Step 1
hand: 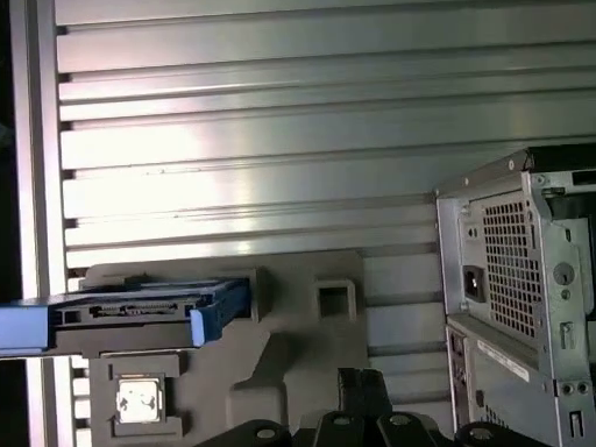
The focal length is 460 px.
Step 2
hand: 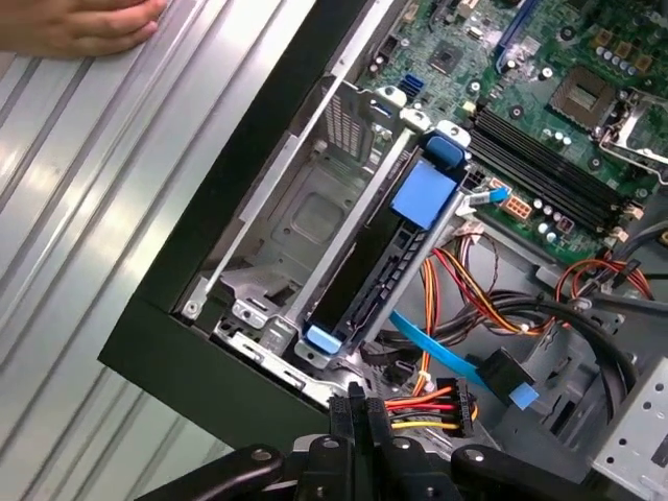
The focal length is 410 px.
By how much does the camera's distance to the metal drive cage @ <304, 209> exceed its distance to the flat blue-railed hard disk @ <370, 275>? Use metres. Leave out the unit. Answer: 0.150
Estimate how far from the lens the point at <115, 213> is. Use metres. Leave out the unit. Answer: 0.360
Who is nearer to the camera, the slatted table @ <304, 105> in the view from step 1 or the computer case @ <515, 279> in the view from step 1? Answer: computer case
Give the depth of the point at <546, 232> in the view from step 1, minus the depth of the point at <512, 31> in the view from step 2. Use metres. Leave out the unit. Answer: -0.128
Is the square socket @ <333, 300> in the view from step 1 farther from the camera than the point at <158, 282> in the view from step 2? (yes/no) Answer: yes
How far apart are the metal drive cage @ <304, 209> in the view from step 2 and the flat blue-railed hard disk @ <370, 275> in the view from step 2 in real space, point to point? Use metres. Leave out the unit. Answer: 0.164
